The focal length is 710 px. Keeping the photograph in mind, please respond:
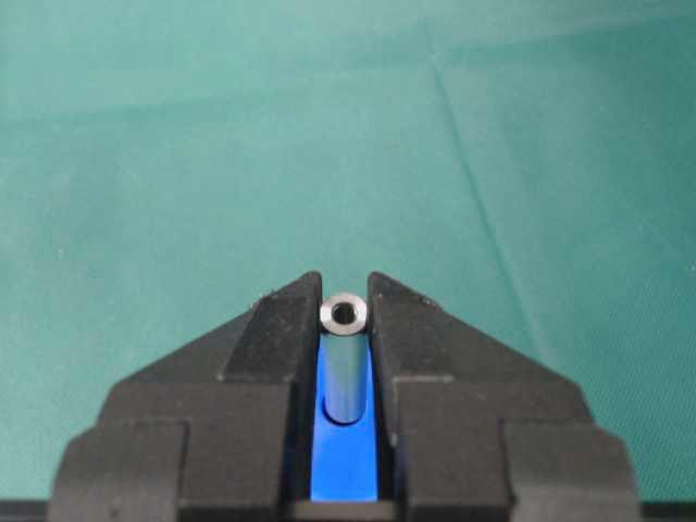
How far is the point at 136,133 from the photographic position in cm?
33.3

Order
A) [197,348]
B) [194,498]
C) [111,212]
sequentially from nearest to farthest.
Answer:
[194,498] < [197,348] < [111,212]

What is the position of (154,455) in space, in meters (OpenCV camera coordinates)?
(-0.021, 0.021, 0.079)

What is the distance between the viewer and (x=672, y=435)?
0.253 meters

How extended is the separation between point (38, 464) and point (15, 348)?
0.050 m

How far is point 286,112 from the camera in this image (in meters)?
0.337

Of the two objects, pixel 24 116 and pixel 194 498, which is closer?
pixel 194 498

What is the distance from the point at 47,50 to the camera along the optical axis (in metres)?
0.363

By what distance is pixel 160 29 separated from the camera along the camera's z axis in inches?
14.53

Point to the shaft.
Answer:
(345, 370)

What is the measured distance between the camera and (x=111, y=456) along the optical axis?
0.259ft

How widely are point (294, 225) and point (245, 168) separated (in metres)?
0.040

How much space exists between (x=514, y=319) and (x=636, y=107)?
132 mm

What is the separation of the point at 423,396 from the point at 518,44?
1.002 feet

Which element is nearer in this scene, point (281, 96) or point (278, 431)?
point (278, 431)

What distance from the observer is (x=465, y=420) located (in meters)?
0.086

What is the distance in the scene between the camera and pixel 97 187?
1.039 feet

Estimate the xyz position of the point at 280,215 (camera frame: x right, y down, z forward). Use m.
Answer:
(-0.028, -0.024, 0.306)
